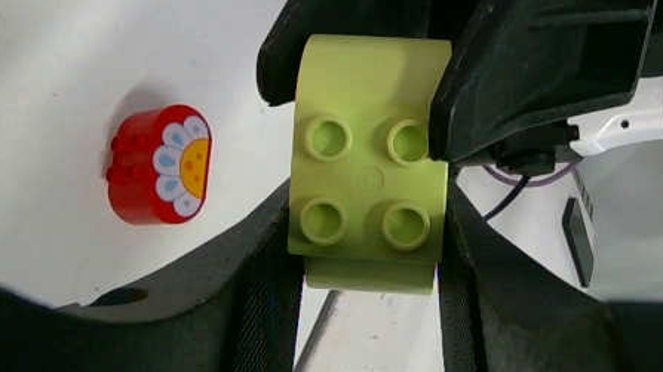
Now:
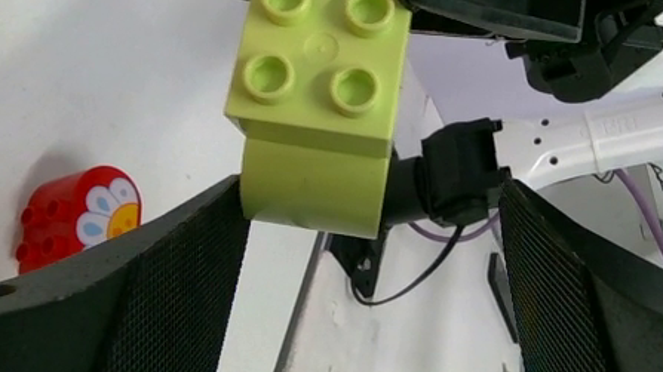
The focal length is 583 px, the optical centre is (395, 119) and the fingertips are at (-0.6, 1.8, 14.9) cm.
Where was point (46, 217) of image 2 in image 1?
[129, 146]
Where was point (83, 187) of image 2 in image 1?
[161, 123]
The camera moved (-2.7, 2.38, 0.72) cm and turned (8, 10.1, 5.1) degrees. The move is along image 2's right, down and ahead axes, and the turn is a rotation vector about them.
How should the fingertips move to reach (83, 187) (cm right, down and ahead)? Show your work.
Same point in image 1: (161, 123)
Lens distortion: small
Corrected for the turn = (161, 123) rotated by (-8, -10.1, -5.1) degrees = (32, 238)
Parallax in x = 32 - 83 = -51 px
Pixels from centre = 32 - 395 = -363 px
Depth = (focal length × move right - pixels from centre × move ahead) / parallax = (583 × (-2.7) - (-363) × 0.72) / (-51) = (-1574.1 - (-261.36)) / (-51) = -1312.74 / (-51) = 25.7 cm
Right of the camera = (x - centre x) × depth / focal length = (83 - 395) × 25.7 / 583 = -13.8 cm
Down from the camera = (y - centre y) × depth / focal length = (187 - 119) × 25.7 / 583 = 3.0 cm
From the fingertips = (right, down, depth) - fingertips = (-13.8, 3.0, 25.7) - (-0.6, 1.8, 14.9) = (-13.2, 1.2, 10.8) cm
Would closing now pinch that exact spot? no
